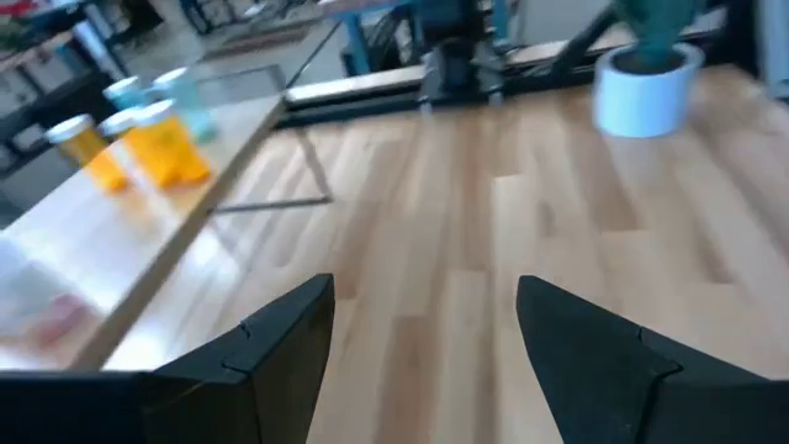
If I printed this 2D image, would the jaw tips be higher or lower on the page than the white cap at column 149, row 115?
Lower

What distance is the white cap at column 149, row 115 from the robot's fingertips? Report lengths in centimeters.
29.0 centimetres

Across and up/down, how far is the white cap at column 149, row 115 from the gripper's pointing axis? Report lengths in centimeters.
Left: 19.7 centimetres / up: 3.1 centimetres

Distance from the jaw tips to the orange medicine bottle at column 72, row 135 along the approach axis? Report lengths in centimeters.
22.6 centimetres

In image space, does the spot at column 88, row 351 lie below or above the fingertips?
Below

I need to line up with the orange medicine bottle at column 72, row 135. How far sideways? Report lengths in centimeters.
Left: 27.3 centimetres

